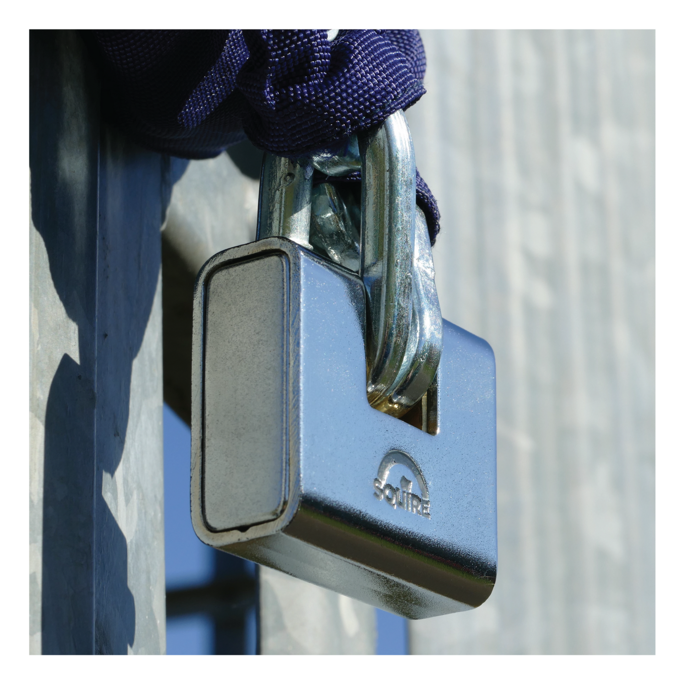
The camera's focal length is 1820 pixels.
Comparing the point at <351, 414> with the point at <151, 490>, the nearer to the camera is the point at <351, 414>.
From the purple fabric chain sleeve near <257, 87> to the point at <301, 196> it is 2.8 cm.
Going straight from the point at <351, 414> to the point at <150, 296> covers 10.6 cm.
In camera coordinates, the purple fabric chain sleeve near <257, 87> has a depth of 38.2 cm.
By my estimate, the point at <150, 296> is 44.3 cm from the camera.
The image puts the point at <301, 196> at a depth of 39.8 cm.
